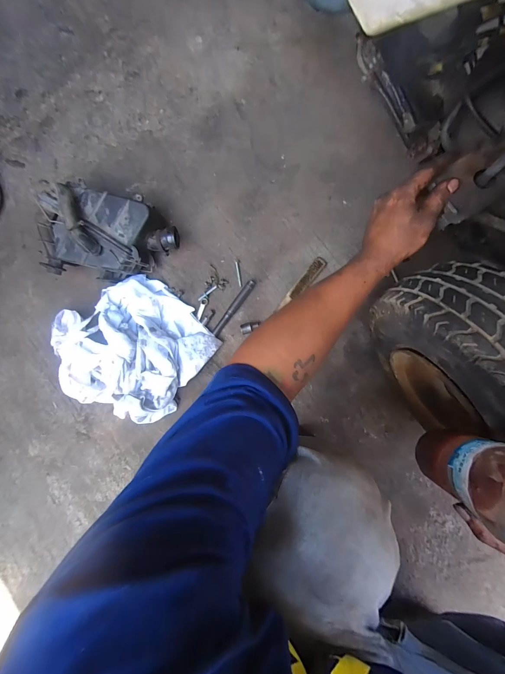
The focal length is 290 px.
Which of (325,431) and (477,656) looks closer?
(477,656)

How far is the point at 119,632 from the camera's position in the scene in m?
0.121

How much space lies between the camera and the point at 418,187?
340mm

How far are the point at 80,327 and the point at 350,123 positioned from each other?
721 mm

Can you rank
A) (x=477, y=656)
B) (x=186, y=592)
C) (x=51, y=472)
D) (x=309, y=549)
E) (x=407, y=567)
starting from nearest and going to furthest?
(x=186, y=592) → (x=309, y=549) → (x=477, y=656) → (x=407, y=567) → (x=51, y=472)

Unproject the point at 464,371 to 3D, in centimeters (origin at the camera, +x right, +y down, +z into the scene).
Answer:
(22.5, 3.7, 30.7)

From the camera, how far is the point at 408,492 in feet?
1.916

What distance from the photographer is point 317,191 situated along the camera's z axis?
631mm

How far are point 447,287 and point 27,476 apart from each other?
2.912 ft

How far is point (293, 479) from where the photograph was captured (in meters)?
0.238

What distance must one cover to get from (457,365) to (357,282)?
13.9cm

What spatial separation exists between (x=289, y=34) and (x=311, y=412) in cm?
81.1

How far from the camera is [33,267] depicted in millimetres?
674

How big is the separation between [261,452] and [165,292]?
1.621ft

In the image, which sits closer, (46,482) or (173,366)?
(173,366)

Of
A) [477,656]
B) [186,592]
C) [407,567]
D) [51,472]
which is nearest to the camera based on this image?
[186,592]

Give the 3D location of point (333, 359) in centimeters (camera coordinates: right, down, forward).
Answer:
(17.0, 4.7, 61.0)

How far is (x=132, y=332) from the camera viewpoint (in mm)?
609

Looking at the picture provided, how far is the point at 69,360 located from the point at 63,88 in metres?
0.621

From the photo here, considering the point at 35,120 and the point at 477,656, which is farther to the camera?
the point at 35,120

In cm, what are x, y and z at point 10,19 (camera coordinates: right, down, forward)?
(-54.9, -71.9, 66.0)

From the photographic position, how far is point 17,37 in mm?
657

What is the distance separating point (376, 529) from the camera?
0.211 m
